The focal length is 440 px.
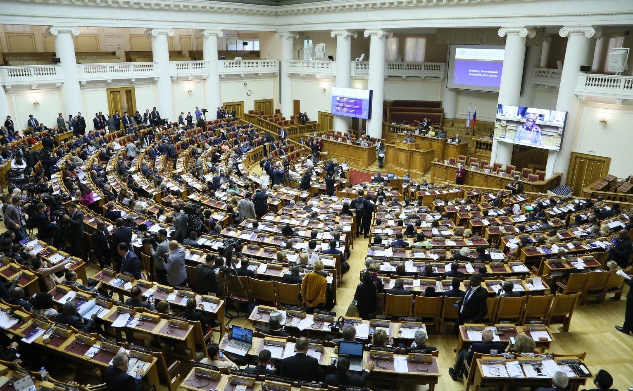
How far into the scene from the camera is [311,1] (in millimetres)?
26859

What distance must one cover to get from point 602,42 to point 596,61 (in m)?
0.90

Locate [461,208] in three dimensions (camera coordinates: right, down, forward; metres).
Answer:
(4.62, 0.43, 13.95)

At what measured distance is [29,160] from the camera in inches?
604

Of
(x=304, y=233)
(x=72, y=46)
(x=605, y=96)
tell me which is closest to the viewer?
(x=304, y=233)

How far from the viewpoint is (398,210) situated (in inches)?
523

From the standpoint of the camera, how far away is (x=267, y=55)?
32.0 m

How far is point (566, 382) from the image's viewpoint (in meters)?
5.29

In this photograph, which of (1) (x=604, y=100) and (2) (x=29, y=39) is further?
(2) (x=29, y=39)

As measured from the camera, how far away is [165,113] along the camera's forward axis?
25844 millimetres

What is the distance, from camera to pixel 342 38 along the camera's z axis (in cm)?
2614

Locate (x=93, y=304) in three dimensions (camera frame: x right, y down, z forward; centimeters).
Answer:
(-357, 174, 701)

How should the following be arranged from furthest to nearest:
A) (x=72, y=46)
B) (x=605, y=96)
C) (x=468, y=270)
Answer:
(x=72, y=46), (x=605, y=96), (x=468, y=270)

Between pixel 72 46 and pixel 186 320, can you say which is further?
pixel 72 46

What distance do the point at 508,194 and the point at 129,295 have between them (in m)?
13.3

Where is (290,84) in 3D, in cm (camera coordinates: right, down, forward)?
(-185, -793, 3136)

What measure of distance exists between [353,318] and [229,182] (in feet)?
30.1

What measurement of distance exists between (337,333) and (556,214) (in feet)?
32.2

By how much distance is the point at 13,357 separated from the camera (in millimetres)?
5840

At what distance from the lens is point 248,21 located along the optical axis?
28344 mm

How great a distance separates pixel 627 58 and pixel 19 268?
2101 centimetres

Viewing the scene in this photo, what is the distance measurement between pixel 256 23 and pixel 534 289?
25.8 meters

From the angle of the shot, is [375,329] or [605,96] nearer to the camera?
[375,329]
